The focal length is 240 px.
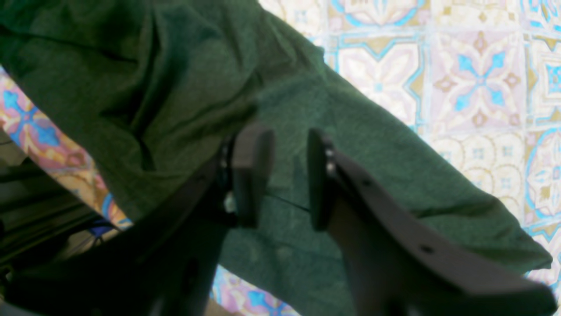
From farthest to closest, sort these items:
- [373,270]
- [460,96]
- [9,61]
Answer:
[460,96], [9,61], [373,270]

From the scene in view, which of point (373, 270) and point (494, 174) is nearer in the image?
point (373, 270)

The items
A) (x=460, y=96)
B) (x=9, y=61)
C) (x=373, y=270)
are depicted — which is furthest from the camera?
(x=460, y=96)

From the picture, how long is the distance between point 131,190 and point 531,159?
33.2 cm

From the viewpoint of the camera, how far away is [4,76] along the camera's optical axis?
0.550 ft

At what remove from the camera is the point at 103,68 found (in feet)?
0.549

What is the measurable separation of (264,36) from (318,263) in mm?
177

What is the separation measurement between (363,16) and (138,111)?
0.185m

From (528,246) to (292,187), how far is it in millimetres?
200

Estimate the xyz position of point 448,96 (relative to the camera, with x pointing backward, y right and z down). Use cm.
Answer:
(-19.9, 13.9, -5.2)

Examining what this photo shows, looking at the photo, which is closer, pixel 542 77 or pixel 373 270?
pixel 373 270

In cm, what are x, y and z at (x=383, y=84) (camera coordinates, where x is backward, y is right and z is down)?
(-19.3, 8.3, -6.0)

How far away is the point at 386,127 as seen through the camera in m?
0.190

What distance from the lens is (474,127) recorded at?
203 mm

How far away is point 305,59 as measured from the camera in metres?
0.180

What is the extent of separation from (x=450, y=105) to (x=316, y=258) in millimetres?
166

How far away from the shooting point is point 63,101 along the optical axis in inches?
6.43

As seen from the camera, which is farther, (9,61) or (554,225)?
(554,225)

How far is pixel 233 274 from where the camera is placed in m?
0.193

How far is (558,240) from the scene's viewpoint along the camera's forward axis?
0.722 feet

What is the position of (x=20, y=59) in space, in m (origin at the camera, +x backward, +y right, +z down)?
(-0.160, -0.177, -0.067)

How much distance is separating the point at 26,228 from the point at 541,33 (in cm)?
47.3

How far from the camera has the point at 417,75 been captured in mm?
195
